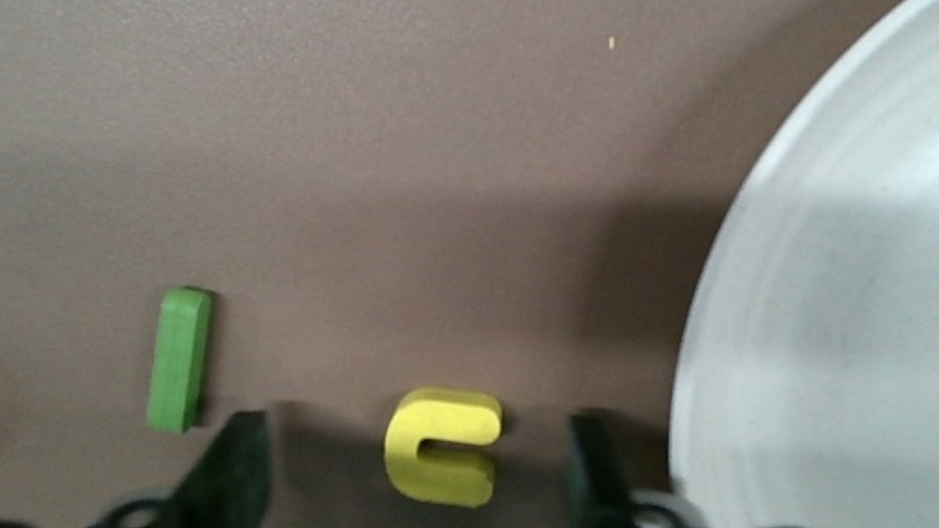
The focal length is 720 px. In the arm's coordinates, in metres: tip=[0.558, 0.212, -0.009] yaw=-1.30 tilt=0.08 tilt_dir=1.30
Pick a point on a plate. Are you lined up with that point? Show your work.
Plate: at (865, 388)
Spot straight below the gripper: (422, 449)
Gap right in the picture: about 0.092 m
Gap up in the picture: about 0.019 m
Picture right, in the arm's axes = (cos(yaw), sin(yaw)) = (cos(-1.30), sin(-1.30)) = (0.267, -0.964)
Picture up, in the arm's axes = (-sin(yaw), cos(yaw)) = (0.964, 0.267)
Move = gap right * picture right + gap up * picture up = 0.092 * (0.267, -0.964) + 0.019 * (0.964, 0.267) = (0.043, -0.084) m
Goal = tip + move = (0.558, 0.212) + (0.043, -0.084) = (0.601, 0.128) m
Length of the move = sqrt(0.043^2 + (-0.084)^2) = 0.094 m
Lined up (within 0.02 m)? 0.094 >= 0.02, so no
